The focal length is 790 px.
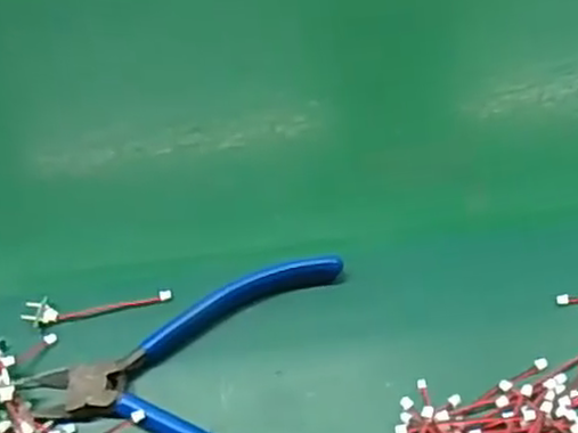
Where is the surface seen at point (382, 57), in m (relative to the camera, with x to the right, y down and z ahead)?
(0.111, -0.184, 0.937)

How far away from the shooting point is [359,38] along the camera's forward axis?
3.033ft

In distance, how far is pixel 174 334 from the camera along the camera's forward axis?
36.2 cm

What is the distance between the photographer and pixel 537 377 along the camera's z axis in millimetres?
327

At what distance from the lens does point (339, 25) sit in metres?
0.927

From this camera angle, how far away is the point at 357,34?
0.924 meters

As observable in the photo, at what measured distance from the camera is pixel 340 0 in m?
0.911

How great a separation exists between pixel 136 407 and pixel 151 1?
0.620m

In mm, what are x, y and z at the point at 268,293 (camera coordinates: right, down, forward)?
(-9, 37, 373)

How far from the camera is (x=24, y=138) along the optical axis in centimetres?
93.9

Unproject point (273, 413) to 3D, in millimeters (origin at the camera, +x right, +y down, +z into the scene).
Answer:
(-7, 86, 338)

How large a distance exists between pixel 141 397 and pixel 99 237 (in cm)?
68.5

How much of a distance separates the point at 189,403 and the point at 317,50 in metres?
0.675

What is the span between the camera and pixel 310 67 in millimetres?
976

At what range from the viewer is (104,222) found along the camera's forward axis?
100.7cm

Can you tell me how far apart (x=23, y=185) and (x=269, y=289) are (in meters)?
0.659

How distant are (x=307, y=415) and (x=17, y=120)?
27.20 inches
